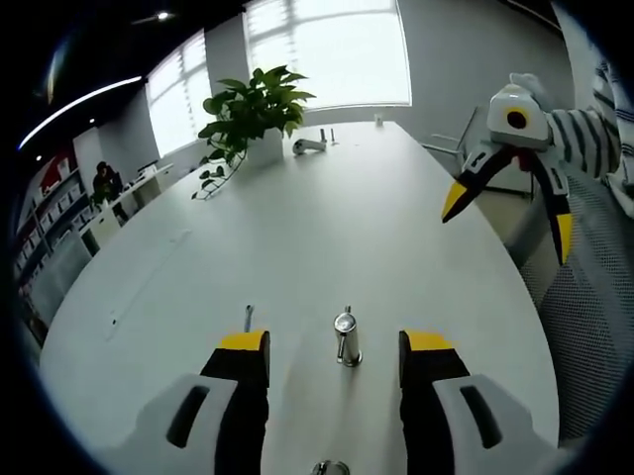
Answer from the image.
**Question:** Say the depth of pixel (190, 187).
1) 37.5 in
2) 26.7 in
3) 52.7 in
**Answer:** 2

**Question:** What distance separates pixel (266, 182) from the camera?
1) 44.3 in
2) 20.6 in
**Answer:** 2

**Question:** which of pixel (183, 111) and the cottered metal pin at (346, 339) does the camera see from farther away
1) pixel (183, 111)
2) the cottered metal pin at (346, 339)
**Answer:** 1

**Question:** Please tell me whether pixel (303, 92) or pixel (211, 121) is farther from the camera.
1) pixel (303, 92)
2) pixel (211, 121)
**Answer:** 2

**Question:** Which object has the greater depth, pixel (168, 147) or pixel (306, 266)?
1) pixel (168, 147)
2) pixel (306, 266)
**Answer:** 1

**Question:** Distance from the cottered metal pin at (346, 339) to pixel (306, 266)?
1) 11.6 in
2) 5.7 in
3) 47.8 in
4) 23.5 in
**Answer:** 2

